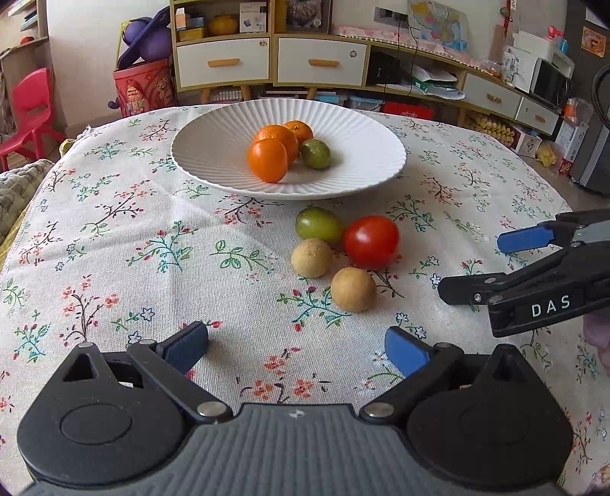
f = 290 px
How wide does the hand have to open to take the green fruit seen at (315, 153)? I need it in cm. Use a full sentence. Measured across, the green fruit seen at (315, 153) comes to 2.9 centimeters.
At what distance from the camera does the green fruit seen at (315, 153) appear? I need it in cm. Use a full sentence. From where the picture was taken, the green fruit seen at (315, 153) is about 24.5 centimeters away.
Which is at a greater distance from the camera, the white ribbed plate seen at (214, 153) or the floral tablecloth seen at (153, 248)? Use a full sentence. Measured from the camera, the farther of the white ribbed plate seen at (214, 153) and the floral tablecloth seen at (153, 248) is the white ribbed plate.
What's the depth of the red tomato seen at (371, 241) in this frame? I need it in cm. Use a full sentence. From the lens, the red tomato seen at (371, 241) is about 17.3 centimeters away.
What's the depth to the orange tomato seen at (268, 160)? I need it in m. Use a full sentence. The z-distance from the camera to the orange tomato seen at (268, 160) is 0.212 meters.
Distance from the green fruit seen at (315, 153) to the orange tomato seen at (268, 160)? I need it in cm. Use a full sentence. The distance of the orange tomato seen at (268, 160) from the green fruit seen at (315, 153) is about 5.5 centimeters.
